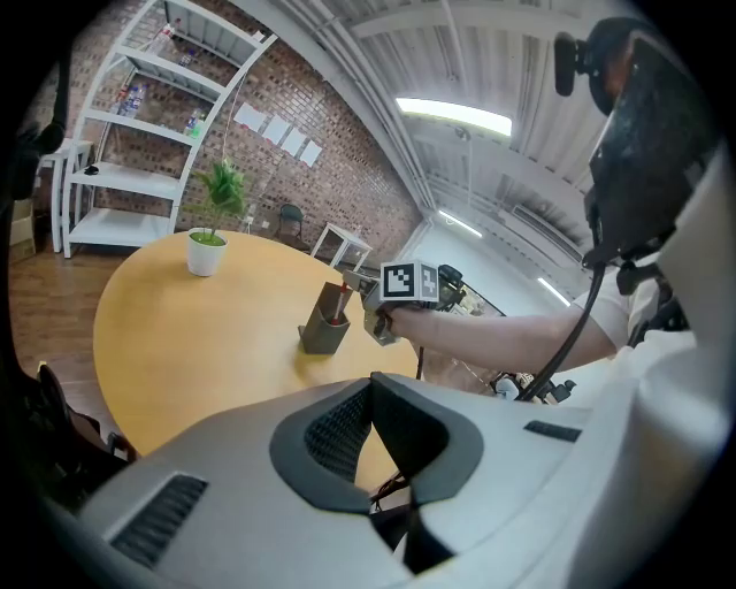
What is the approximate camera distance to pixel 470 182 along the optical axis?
7.382 feet

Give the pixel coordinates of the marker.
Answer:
(340, 300)

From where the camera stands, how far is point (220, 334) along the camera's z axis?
273 mm

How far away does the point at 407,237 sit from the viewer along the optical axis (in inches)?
208.45

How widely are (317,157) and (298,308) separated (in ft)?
7.791

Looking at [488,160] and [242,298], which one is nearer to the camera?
[242,298]

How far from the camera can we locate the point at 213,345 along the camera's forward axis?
24.7cm

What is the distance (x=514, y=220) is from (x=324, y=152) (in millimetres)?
3092

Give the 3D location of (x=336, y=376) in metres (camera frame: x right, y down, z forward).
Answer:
(-0.076, 0.195, 0.371)

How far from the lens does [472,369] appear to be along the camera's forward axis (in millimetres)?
2975

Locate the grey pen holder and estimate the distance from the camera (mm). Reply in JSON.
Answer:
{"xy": [324, 330], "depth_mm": 376}

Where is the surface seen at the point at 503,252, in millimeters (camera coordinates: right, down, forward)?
(3413, -1012, 3743)

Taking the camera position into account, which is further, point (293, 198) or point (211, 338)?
point (293, 198)

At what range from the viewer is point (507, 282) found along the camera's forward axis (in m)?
3.691

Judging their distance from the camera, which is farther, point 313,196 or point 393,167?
point 393,167

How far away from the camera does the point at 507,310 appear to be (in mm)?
3682

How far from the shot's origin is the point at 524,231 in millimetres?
2279

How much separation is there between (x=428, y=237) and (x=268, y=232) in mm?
4135

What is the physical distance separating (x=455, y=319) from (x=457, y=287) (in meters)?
1.778
